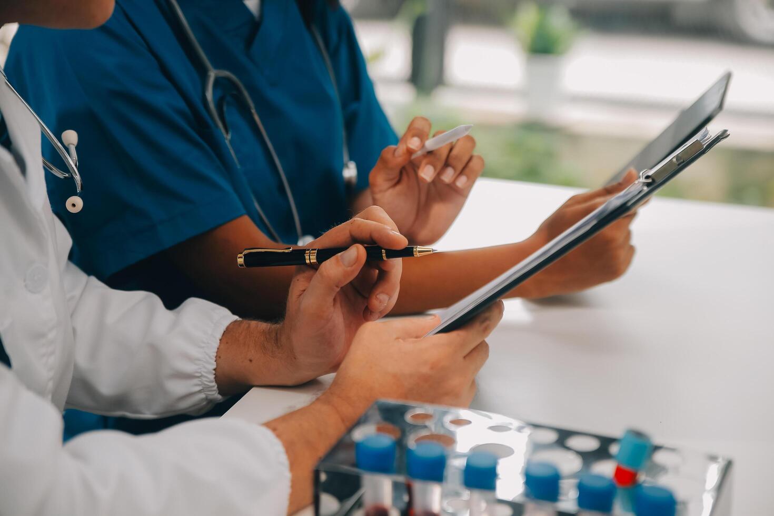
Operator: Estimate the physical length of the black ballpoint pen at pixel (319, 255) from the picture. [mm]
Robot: 148
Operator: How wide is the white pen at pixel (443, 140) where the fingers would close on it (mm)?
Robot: 10
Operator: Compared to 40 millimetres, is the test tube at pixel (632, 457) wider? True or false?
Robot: false
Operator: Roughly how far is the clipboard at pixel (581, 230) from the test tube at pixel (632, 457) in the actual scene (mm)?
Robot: 169
